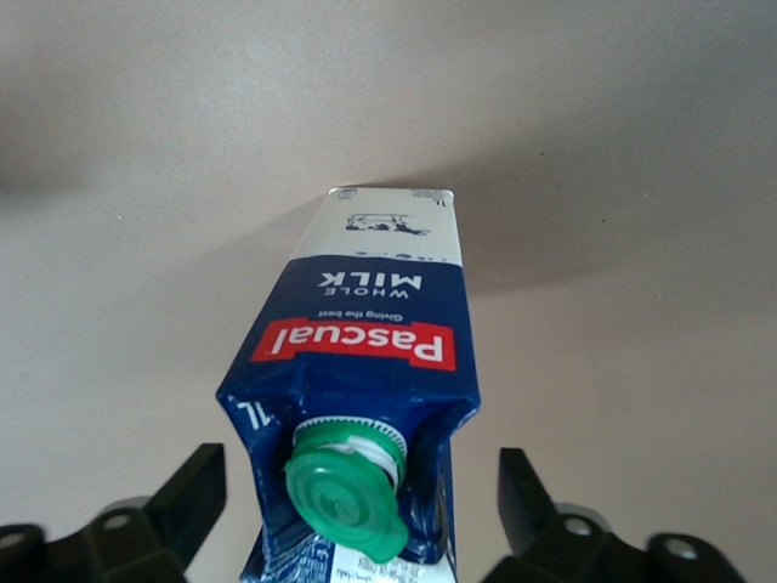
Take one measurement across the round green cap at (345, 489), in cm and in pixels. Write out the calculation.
Actual size ≈ 3.1 cm
Opposite edges: (343, 422), (348, 545)
Size in the image = √((348 − 343)² + (545 − 422)²) = 123 px
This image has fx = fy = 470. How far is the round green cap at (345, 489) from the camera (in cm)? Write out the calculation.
Depth = focal length × actual size / size in the image = 470 × 3.1 / 123 = 11.8 cm
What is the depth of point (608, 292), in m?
0.310
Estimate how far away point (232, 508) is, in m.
0.438
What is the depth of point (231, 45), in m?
0.252
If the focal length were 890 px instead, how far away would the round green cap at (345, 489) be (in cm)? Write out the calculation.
Depth = focal length × actual size / size in the image = 890 × 3.1 / 123 = 22.4 cm
